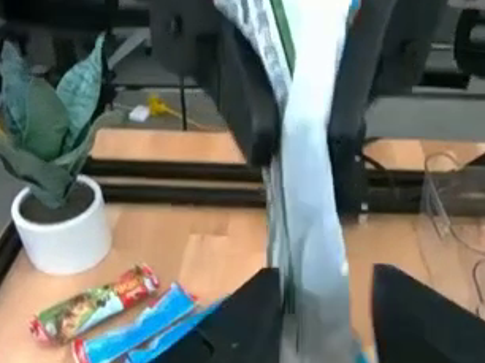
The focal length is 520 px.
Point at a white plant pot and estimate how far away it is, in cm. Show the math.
Position in the image: (67, 246)
Edges: (21, 237), (104, 219)
Apparent size = √((104 - 21)² + (237 - 219)²) = 85 px
Real size ≈ 8.8 cm
Depth = focal length × real size / apparent size = 520 × 8.8 / 85 = 53.8 cm
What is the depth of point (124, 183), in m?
0.70
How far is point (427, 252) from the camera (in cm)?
62.8
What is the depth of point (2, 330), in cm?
52.4
